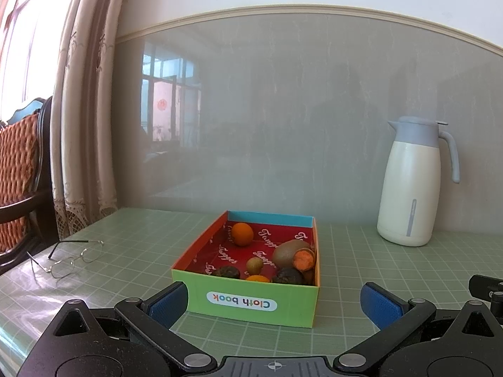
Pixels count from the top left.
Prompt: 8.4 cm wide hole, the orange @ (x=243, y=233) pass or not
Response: Yes.

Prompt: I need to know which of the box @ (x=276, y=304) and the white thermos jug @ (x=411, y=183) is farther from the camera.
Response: Farther: the white thermos jug

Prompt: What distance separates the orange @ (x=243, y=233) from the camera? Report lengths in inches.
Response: It's roughly 18.0 in from the lens.

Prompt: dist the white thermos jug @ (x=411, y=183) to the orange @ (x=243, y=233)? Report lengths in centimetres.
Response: Around 33.4 cm.

